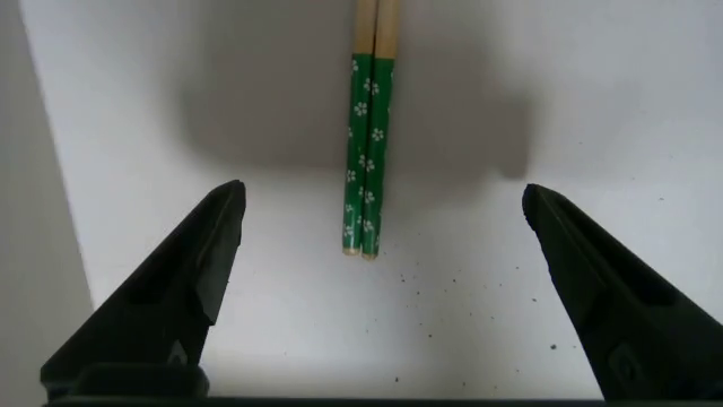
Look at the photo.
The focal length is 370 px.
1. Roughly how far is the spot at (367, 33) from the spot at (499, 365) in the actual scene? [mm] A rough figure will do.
approximately 167 mm
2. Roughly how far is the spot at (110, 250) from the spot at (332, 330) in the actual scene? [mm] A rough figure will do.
approximately 108 mm
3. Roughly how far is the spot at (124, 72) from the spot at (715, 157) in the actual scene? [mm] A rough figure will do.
approximately 235 mm
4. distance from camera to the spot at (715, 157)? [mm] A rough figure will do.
approximately 148 mm
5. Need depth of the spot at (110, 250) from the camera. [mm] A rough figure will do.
approximately 165 mm
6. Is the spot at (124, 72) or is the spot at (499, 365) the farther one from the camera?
the spot at (499, 365)
